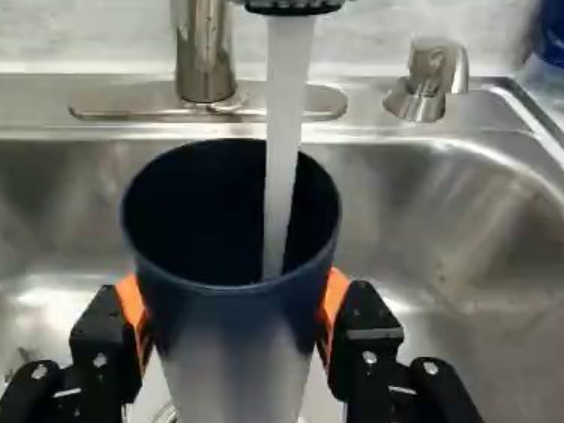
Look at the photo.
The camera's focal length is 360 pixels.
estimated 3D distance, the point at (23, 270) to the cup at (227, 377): 372 millimetres
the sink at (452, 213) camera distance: 347 millimetres
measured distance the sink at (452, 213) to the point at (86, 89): 367 millimetres
